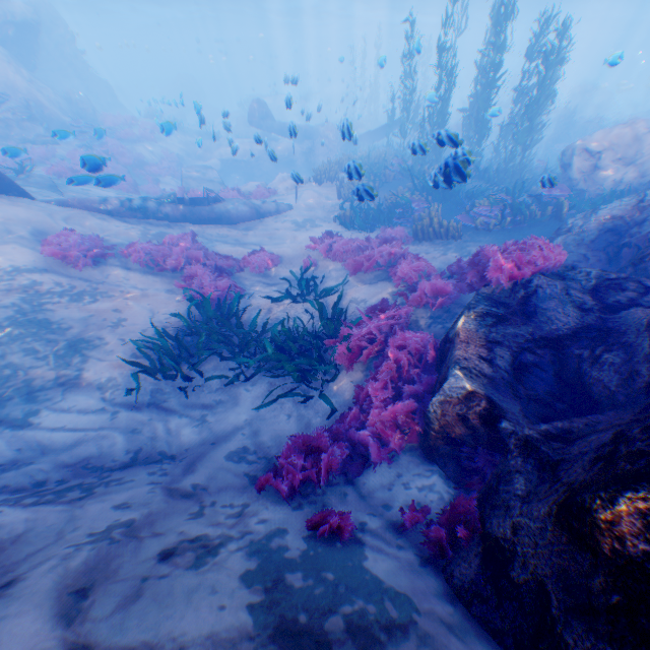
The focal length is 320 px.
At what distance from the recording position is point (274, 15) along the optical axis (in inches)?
1855

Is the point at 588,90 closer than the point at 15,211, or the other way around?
the point at 15,211

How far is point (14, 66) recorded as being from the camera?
1827 cm

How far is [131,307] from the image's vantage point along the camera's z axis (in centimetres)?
757

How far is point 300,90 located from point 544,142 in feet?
145

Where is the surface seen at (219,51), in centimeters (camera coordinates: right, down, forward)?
(-1259, -3279, 3894)

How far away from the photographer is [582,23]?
5519 cm

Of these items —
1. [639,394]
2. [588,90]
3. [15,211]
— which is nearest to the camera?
[639,394]

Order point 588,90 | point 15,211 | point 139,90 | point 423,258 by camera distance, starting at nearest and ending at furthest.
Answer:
point 423,258 → point 15,211 → point 588,90 → point 139,90

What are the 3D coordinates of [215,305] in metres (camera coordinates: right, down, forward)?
(-2.55, -0.46, 7.58)

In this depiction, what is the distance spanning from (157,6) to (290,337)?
57.6 m

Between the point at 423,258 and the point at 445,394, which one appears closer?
the point at 445,394

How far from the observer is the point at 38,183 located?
11.1 m

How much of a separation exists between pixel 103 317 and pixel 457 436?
737 centimetres

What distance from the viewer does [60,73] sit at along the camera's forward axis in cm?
2727

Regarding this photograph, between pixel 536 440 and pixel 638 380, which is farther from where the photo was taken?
pixel 638 380

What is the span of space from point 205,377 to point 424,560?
4379 millimetres

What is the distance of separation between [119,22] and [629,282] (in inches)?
2987

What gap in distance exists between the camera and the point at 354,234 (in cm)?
1207

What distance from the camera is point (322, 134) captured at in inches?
920

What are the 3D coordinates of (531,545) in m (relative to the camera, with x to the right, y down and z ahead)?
(1.48, 1.58, 2.33)

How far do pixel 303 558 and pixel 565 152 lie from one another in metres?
15.1

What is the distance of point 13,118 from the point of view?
54.7ft
